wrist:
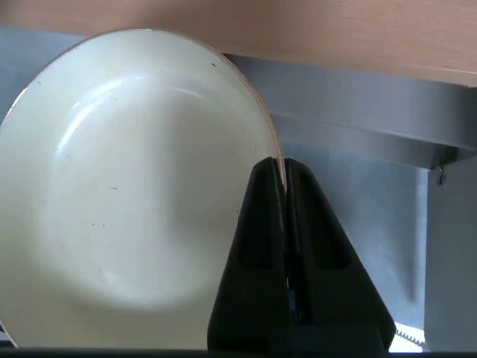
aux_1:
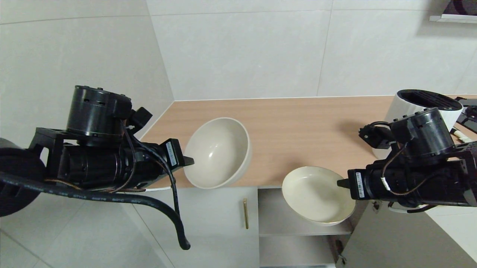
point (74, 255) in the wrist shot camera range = 16 centimeters
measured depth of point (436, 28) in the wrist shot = 17 centimeters
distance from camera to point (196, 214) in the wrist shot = 15 centimeters
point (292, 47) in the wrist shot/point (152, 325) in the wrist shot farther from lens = point (292, 47) in the wrist shot
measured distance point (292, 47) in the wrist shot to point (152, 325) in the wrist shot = 17 centimeters
